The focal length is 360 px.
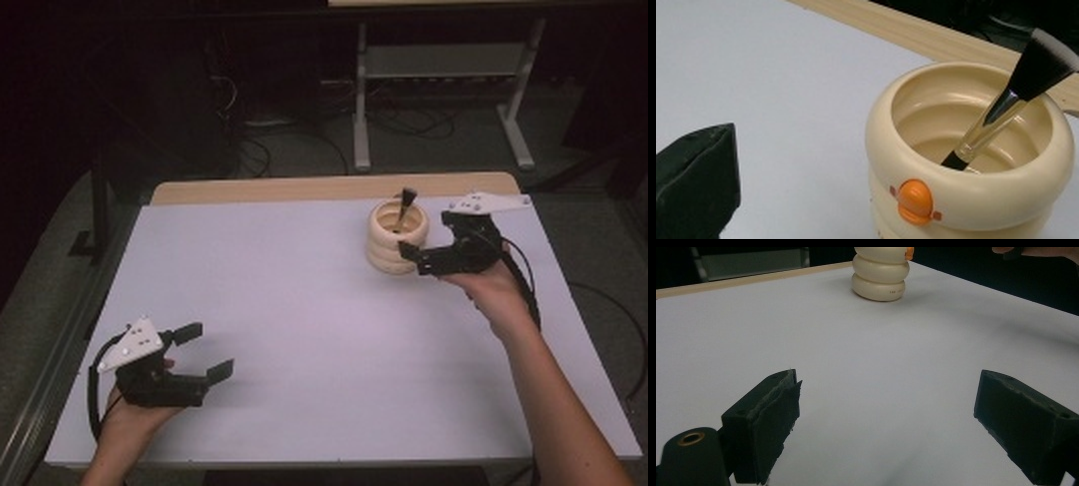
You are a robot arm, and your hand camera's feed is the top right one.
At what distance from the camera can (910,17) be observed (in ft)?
1.568

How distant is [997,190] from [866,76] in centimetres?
22.6

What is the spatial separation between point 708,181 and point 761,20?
1.361 feet

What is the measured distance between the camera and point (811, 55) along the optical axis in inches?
15.32

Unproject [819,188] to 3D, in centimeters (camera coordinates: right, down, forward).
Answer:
(-3.5, 5.0, 26.6)

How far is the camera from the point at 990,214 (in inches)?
5.98

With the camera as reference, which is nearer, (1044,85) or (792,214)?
(1044,85)

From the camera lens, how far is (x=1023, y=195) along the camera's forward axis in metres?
0.151

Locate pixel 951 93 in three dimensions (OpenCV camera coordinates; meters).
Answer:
(0.051, -0.016, 0.217)

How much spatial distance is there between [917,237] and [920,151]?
70mm

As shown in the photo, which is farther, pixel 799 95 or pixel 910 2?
pixel 910 2

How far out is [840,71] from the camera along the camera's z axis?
0.364 m

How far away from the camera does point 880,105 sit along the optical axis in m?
0.184

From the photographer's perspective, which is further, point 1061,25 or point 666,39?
point 1061,25

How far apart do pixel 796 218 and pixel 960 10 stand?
1430 mm

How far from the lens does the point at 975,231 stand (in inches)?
6.52

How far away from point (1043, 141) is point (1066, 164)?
0.067 feet

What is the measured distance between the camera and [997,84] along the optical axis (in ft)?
0.668

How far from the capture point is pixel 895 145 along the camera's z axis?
164 millimetres

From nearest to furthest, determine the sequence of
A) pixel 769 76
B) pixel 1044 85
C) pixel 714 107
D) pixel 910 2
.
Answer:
pixel 1044 85 < pixel 714 107 < pixel 769 76 < pixel 910 2

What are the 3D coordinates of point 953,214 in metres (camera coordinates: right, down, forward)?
(0.036, 0.040, 0.152)

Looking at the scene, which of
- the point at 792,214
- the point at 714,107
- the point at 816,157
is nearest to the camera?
the point at 792,214
